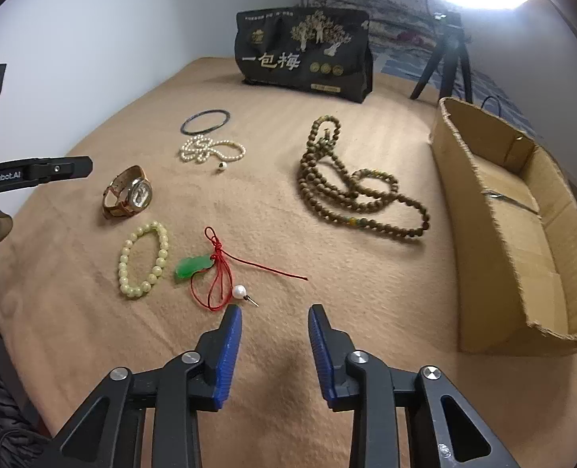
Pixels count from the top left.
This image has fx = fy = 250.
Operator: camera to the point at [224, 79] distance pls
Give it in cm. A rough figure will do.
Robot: 42 centimeters
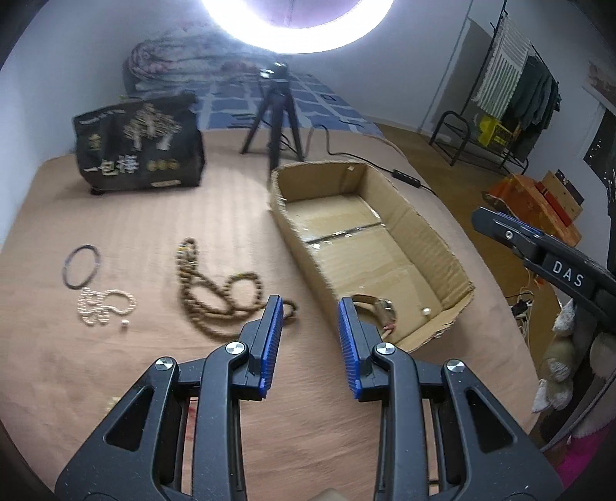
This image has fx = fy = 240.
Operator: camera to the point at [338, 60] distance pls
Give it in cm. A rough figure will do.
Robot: 126 centimeters
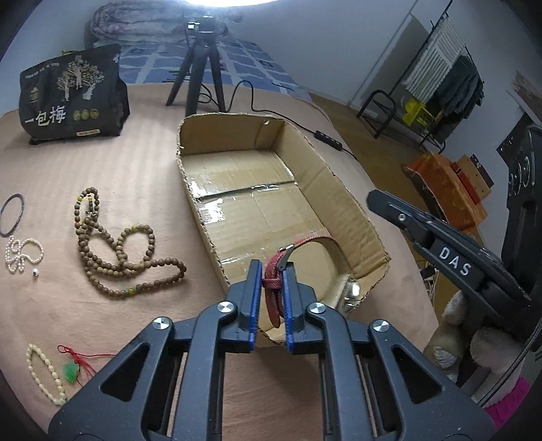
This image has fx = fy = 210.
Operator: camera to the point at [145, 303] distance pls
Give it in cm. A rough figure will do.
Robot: 15 centimeters
